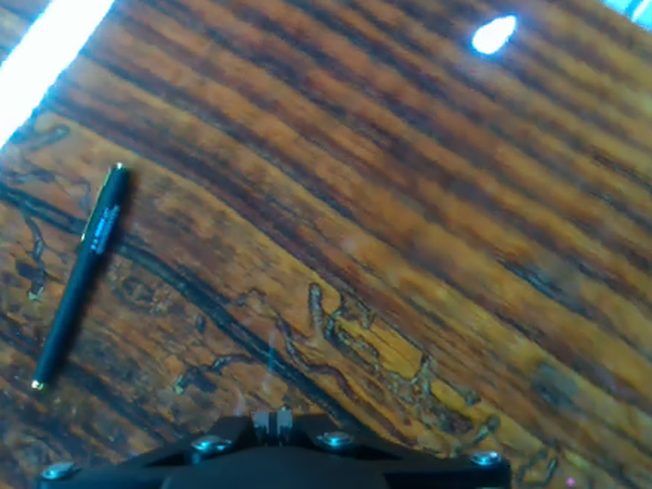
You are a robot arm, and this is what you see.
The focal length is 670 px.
Operator: Compute the depth of point [376, 226] in camera coordinates. Reply in plain English.
Robot: Maybe 394 mm.
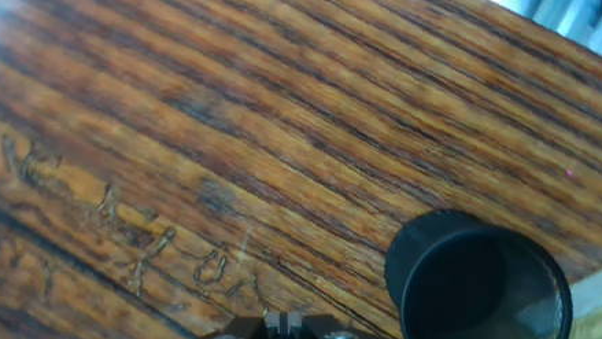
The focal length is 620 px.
Operator: Compute the depth of point [133, 159] in camera coordinates. Reply in plain English.
Robot: Maybe 428 mm.
